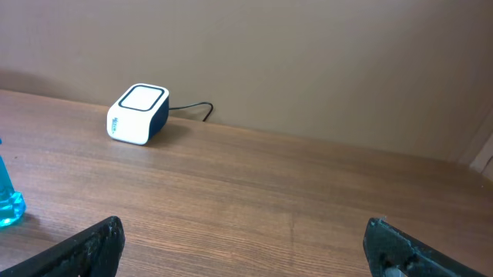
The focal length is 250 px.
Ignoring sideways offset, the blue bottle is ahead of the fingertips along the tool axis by 6.0 inches.
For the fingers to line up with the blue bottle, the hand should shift 10.5 inches to the left.
